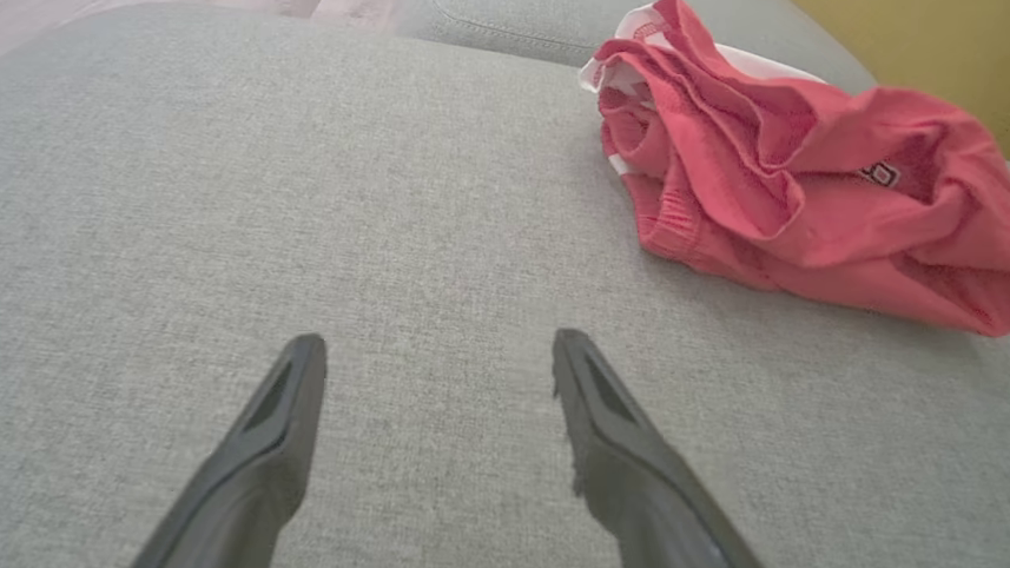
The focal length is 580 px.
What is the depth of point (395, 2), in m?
1.560
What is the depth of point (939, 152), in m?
0.204
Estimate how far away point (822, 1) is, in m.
0.835
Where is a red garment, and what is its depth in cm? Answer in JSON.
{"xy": [832, 196], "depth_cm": 21.0}
